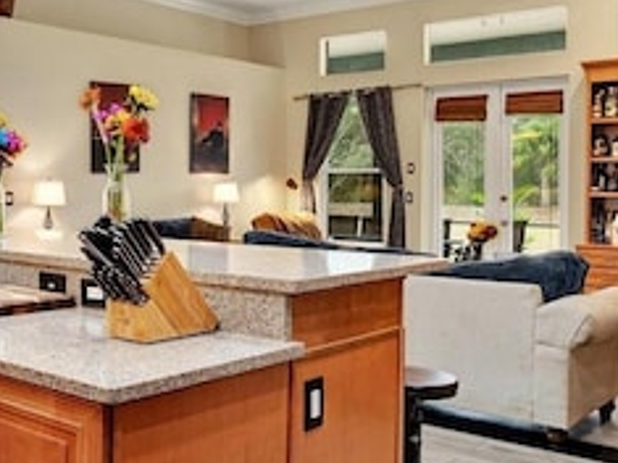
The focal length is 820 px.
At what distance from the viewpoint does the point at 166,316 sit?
2.06 m

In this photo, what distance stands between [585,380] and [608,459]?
16.0 inches

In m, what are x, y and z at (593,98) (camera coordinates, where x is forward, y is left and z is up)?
(8.50, -2.56, 1.29)

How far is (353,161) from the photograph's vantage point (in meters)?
10.1

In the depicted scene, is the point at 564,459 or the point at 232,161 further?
the point at 232,161

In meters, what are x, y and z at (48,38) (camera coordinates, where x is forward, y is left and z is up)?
(7.15, 2.39, 1.78)

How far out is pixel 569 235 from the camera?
8.76 metres

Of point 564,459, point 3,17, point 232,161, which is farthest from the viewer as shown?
point 232,161

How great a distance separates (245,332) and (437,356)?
2753 millimetres

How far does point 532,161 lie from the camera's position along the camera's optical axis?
899 centimetres

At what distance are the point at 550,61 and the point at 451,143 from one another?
1288mm

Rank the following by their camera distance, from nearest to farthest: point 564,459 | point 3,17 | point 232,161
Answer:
point 564,459 < point 3,17 < point 232,161

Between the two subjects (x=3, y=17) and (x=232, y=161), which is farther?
(x=232, y=161)

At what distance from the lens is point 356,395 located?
2440 mm

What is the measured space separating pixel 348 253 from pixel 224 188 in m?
6.38

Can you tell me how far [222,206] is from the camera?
31.6ft

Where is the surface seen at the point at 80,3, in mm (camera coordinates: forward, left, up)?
(8298, 2425, 2426)

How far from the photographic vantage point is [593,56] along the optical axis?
8.65 m

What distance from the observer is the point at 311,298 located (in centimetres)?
220

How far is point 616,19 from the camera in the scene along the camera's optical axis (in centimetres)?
855

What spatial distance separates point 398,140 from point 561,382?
5441mm

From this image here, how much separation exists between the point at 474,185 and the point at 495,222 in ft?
1.49
